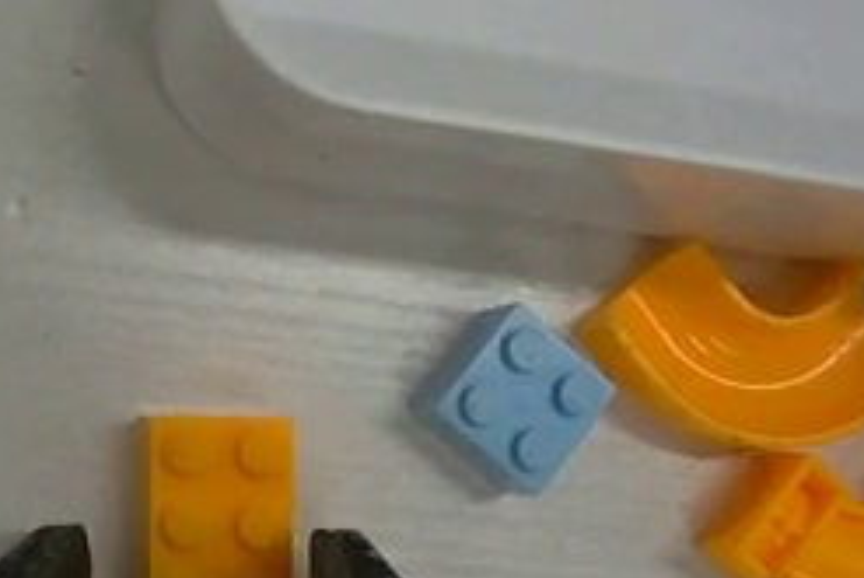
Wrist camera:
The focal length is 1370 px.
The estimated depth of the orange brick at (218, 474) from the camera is 14.9 cm.
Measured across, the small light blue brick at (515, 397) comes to 1.7 cm.
